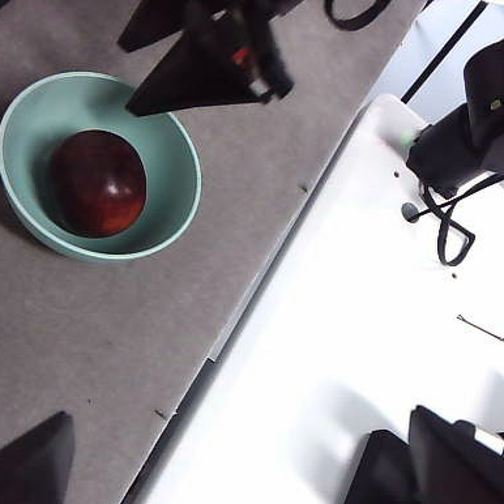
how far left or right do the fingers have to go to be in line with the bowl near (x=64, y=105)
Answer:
0.114 m left.
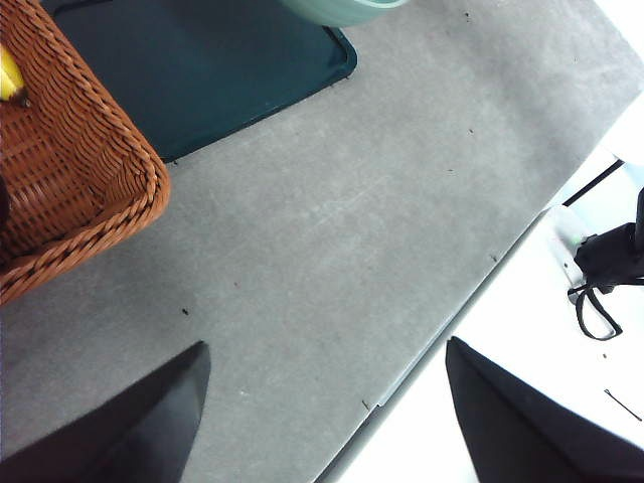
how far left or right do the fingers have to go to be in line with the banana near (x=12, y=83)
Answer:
0.210 m left.
